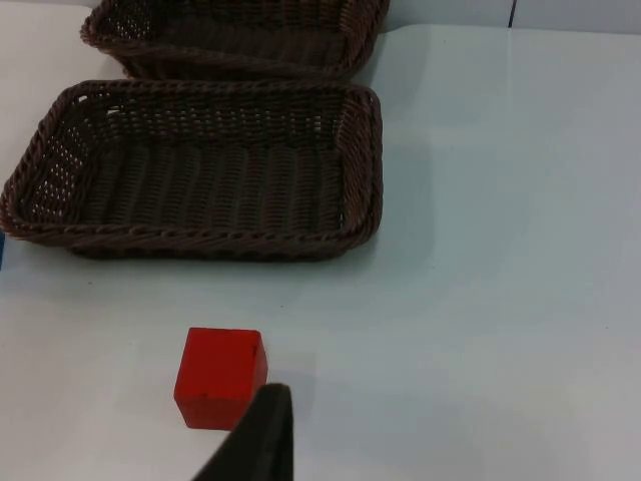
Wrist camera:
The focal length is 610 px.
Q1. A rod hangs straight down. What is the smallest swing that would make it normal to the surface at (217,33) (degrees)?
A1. 0°

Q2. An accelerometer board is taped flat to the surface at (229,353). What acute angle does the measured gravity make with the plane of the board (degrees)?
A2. 88°

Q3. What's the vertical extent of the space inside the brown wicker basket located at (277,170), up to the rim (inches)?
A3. 2.0 inches

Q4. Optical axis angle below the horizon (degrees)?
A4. 48°

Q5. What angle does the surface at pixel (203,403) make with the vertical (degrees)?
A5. 0°

